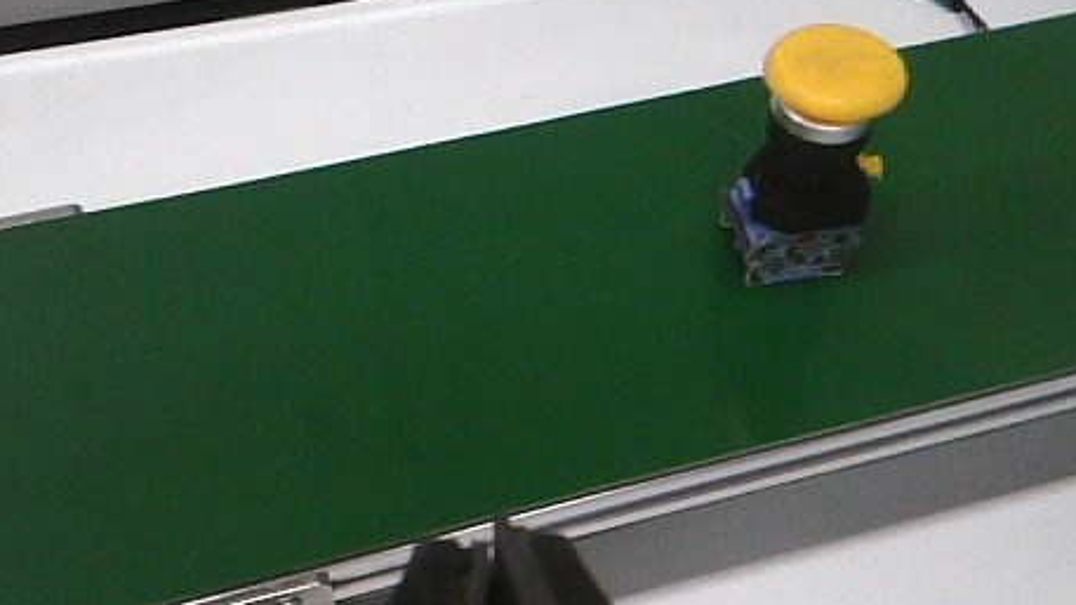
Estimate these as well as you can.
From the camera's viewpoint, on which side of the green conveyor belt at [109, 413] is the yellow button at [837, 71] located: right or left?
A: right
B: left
A

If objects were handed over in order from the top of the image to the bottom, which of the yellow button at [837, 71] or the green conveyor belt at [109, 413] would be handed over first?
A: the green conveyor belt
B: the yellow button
B

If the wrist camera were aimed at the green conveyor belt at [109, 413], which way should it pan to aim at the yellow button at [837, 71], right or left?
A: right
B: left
A

